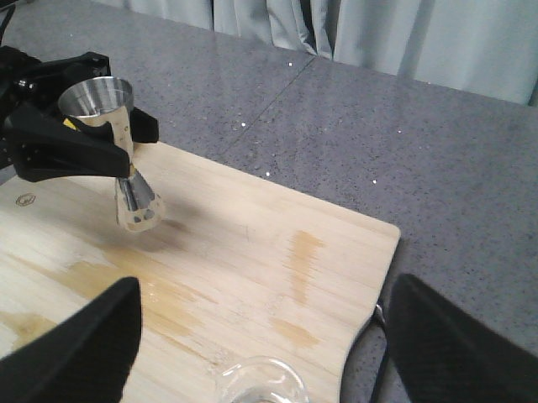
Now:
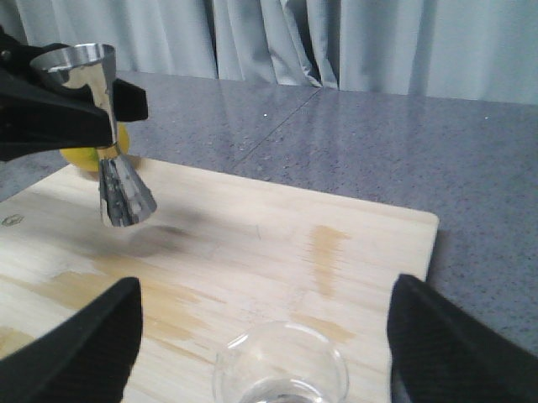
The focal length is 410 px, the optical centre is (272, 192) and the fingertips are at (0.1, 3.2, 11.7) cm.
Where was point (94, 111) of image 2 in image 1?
[116, 150]
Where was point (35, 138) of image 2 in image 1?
[60, 164]
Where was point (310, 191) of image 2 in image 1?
[295, 192]
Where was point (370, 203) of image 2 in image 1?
[345, 210]
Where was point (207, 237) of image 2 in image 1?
[203, 235]
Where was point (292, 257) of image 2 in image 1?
[274, 262]
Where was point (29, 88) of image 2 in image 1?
[57, 127]
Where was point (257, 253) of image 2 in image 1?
[245, 255]
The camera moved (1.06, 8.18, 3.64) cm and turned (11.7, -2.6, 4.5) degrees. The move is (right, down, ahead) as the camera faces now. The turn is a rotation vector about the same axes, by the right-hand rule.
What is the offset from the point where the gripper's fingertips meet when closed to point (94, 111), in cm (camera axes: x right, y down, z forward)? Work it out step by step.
Match in image 1: (116, 150)
Lens distortion: small
Without the rotation = (116, 150) rotated by (-11.7, 2.6, -4.5) degrees = (137, 245)
Disparity in y = 245 - 111 = 134 px
Pixels from centre = 245 - 192 = 53 px
Depth = (focal length * move down - pixels from centre * move ahead) / disparity = (410 * 8.18 - 53 * 3.64) / 134 = (3353.8 - 192.92) / 134 = 3160.88 / 134 = 23.6 cm
Right of the camera: about -10.1 cm
Down from the camera: about -4.6 cm
Offset = (right, down, depth) - fingertips = (-10.1, -4.6, 23.6) - (0.1, 3.2, 11.7) = (-10.2, -7.8, 11.9) cm
Between the fingers? no
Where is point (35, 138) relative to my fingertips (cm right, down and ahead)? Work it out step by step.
Match in image 1: (60, 164)
Lens distortion: small
Without the rotation = (60, 164) rotated by (-11.7, 2.6, -4.5) degrees = (83, 264)
Disparity in y = 264 - 138 = 126 px
Pixels from centre = 264 - 192 = 72 px
Depth = (focal length * move down - pixels from centre * move ahead) / disparity = (410 * 8.18 - 72 * 3.64) / 126 = (3353.8 - 262.08) / 126 = 3091.72 / 126 = 24.5 cm
Right of the camera: about -14.0 cm
Down from the camera: about -3.2 cm
Offset = (right, down, depth) - fingertips = (-14.0, -3.2, 24.5) - (0.1, 3.2, 11.7) = (-14.1, -6.4, 12.8) cm
Between the fingers? no
